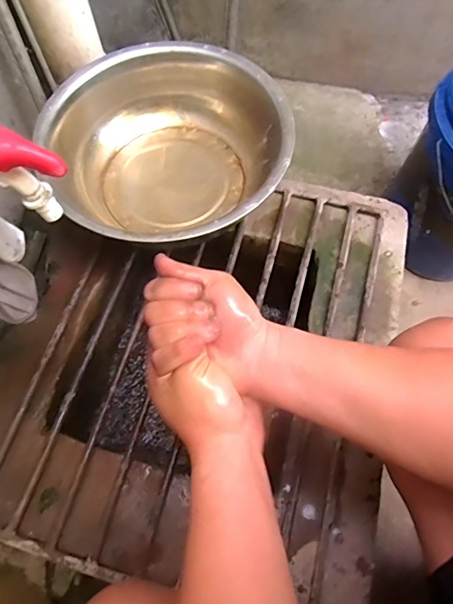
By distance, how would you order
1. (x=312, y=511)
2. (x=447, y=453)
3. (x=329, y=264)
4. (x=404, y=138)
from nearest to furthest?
(x=447, y=453) < (x=312, y=511) < (x=329, y=264) < (x=404, y=138)

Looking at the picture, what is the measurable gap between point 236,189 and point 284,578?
59.8cm

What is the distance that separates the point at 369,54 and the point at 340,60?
0.070m

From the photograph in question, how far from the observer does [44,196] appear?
333 millimetres

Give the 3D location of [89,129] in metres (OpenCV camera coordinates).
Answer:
(-0.226, -0.284, 0.762)

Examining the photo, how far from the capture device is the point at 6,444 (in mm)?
616

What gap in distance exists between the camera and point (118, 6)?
1.021 metres

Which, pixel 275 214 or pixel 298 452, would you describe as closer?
pixel 298 452

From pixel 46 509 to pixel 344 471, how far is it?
385 millimetres

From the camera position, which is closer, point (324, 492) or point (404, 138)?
point (324, 492)

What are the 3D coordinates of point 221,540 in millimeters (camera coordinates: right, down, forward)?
(-4, 172, 333)

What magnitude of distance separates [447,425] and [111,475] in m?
0.440

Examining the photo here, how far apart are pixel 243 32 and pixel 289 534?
3.347 feet

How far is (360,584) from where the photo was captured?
560mm

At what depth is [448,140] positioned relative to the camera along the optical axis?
2.348 feet

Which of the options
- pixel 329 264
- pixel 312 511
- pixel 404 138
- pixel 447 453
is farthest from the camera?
pixel 404 138

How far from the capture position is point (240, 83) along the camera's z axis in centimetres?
75.6

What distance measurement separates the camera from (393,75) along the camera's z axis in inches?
42.30

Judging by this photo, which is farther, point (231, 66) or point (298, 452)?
point (231, 66)

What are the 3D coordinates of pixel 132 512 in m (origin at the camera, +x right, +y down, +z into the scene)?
(-0.124, 0.280, 0.614)

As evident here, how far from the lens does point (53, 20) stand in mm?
759

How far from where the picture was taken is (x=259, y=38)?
105.0 centimetres

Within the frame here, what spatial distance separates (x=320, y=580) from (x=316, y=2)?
1.036 meters
